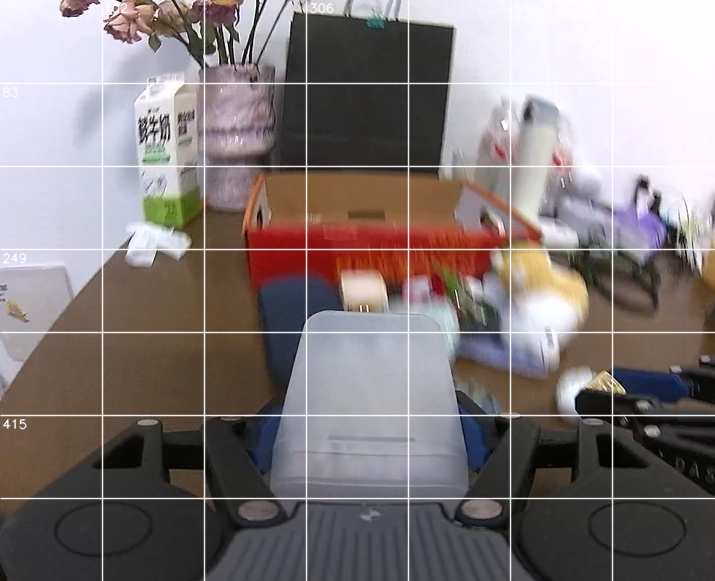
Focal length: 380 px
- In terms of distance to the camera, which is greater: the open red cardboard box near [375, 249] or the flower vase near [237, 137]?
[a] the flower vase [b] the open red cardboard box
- a
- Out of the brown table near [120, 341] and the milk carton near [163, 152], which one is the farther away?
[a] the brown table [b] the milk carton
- b
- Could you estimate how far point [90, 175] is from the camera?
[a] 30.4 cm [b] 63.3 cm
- b
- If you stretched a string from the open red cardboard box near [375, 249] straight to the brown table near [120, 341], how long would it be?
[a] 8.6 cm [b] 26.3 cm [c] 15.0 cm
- b
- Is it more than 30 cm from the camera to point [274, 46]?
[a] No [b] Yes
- b
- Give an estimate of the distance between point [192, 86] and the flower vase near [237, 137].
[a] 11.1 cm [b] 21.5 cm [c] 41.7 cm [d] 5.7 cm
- a
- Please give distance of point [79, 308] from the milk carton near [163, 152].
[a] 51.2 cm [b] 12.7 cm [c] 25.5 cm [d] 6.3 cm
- c
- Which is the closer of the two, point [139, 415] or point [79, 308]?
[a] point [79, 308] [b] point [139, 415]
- b
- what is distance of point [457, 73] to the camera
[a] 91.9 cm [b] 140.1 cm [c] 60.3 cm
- c
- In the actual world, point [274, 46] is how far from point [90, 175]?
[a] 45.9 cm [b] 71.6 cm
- a
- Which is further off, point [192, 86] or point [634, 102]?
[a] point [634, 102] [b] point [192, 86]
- a
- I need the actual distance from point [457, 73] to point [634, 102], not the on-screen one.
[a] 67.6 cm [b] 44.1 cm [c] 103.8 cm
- b
